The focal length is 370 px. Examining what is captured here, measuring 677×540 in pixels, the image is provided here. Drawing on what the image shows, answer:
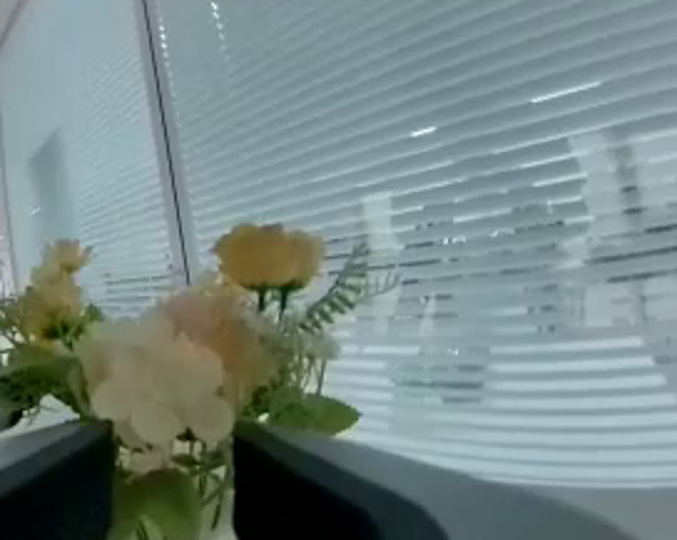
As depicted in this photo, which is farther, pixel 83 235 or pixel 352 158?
pixel 83 235

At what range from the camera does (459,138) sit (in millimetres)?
480

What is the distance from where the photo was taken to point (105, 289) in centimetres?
89.6

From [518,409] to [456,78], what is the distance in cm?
42.1

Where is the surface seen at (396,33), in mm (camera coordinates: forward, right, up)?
(482, 98, 315)

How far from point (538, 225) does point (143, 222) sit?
0.750 meters

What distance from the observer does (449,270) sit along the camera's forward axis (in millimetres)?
515

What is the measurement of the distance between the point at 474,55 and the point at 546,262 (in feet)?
0.851

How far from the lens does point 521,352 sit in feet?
1.609

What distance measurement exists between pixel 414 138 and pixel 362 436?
45.3cm

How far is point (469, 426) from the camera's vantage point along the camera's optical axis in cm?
53.1

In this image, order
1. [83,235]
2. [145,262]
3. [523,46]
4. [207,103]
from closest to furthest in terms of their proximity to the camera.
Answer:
[523,46] < [207,103] < [145,262] < [83,235]

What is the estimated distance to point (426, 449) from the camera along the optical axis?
564 millimetres

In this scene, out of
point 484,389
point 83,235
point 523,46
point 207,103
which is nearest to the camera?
point 523,46

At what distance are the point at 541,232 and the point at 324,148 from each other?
0.310m

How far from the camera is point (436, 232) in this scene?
51.3 cm

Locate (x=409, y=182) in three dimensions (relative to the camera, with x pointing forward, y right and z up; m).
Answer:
(0.518, 0.097, 0.114)

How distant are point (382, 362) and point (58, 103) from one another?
117.3 centimetres

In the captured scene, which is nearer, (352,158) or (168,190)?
(352,158)

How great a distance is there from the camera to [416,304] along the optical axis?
1.779 feet

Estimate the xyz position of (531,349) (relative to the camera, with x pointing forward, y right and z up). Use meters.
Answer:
(0.484, 0.243, -0.098)

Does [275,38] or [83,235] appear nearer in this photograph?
[275,38]

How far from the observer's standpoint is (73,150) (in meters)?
0.877
